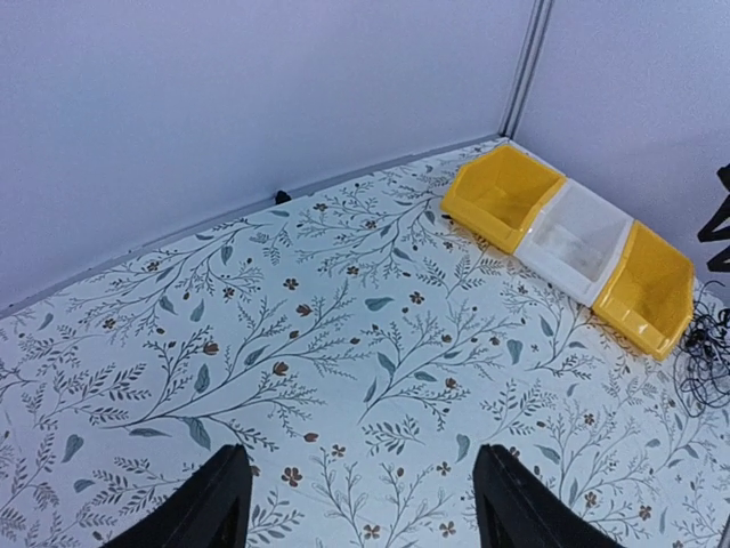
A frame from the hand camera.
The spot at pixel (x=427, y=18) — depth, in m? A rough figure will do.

0.50 metres

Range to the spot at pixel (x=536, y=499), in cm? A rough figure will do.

6 centimetres

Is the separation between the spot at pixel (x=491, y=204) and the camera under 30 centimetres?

no

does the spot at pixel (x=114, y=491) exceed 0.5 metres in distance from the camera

no

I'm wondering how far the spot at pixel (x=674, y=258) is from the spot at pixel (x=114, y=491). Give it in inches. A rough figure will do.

29 inches

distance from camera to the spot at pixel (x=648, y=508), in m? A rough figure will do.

0.27 metres

